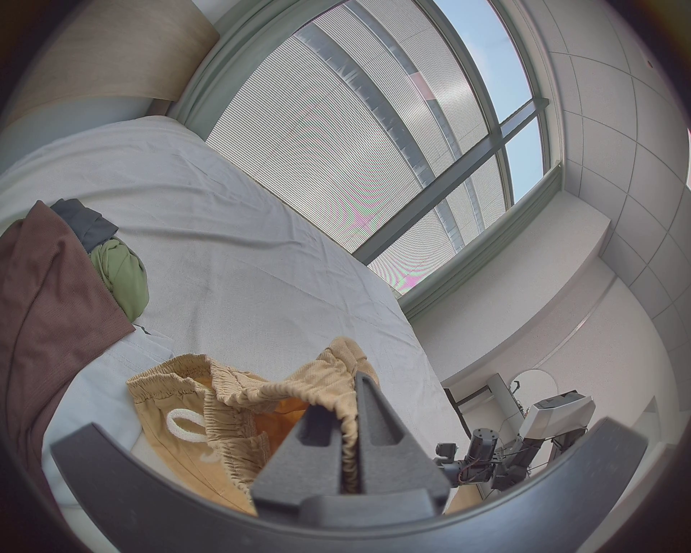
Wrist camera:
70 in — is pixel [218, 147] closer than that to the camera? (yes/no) Yes
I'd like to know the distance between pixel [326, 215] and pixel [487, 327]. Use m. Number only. 1.835
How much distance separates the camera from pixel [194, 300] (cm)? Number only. 27.5
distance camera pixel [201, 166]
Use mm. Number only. 534
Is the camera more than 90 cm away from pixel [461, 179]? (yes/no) Yes
